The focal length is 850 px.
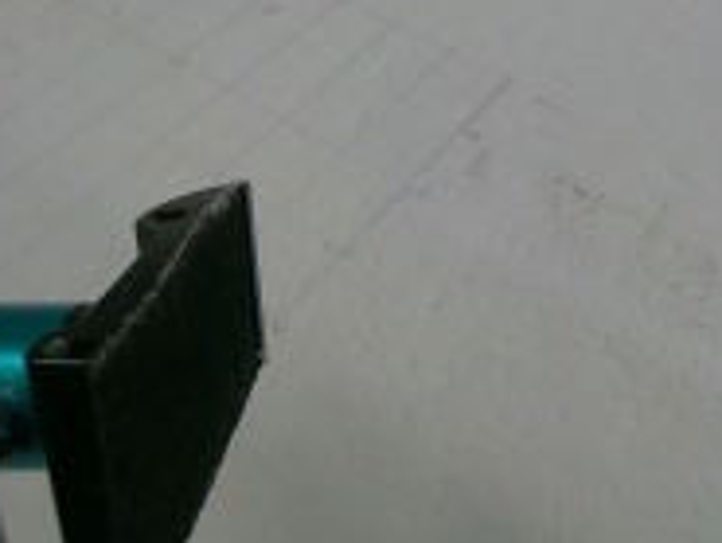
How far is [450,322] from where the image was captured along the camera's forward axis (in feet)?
0.600

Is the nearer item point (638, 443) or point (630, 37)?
point (638, 443)

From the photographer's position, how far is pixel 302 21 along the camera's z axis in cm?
24.3

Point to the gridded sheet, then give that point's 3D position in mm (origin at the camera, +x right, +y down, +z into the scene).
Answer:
(419,29), at (17, -69, 239)

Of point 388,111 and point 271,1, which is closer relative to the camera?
point 388,111

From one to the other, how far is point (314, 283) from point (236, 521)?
0.053 meters

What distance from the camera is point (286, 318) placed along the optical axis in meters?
0.186

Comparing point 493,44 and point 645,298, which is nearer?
point 645,298

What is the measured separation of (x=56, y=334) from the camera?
73 mm

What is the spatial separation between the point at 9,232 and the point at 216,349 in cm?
13.0

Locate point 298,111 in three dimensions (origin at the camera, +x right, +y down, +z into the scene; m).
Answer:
(-0.016, -0.042, 0.222)

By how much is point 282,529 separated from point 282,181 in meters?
0.083

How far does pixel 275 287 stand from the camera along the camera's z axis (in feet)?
0.627

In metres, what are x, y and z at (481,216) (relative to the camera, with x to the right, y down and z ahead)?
(0.029, -0.013, 0.199)

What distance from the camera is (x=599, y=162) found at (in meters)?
0.207

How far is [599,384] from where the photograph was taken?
172 mm

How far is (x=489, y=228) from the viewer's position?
0.197 metres

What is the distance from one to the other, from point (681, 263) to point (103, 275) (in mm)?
130
